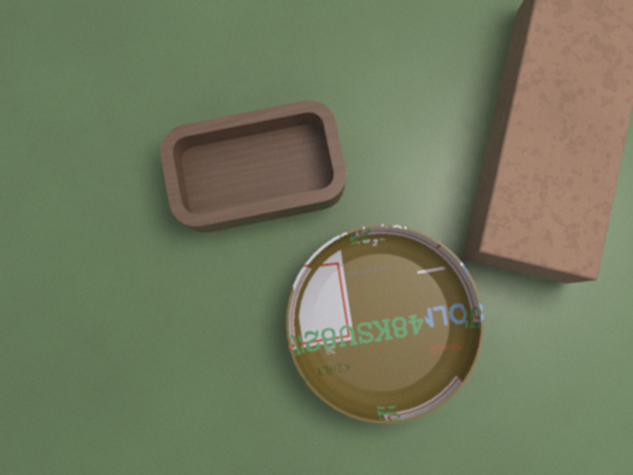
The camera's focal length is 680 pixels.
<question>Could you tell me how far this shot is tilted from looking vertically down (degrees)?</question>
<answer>6 degrees</answer>
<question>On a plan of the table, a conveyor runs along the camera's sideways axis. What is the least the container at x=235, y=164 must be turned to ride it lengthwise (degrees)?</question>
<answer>11 degrees</answer>
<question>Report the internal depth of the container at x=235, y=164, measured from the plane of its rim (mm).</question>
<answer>21 millimeters</answer>
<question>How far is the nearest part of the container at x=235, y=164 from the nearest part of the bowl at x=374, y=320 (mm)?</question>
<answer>17 millimeters</answer>
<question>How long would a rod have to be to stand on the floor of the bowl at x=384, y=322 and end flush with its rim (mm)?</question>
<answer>20 millimeters</answer>
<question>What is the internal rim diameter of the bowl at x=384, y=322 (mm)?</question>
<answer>91 millimeters</answer>
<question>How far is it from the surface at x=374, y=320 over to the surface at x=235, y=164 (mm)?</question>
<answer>107 millimeters</answer>
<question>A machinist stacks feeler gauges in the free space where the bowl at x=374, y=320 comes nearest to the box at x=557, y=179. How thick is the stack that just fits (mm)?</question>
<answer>6 millimeters</answer>
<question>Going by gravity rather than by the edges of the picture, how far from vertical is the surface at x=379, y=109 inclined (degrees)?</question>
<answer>90 degrees</answer>
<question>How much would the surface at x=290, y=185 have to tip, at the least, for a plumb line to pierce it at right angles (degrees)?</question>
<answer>0 degrees</answer>
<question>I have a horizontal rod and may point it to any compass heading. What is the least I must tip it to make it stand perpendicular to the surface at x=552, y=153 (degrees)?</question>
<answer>90 degrees</answer>
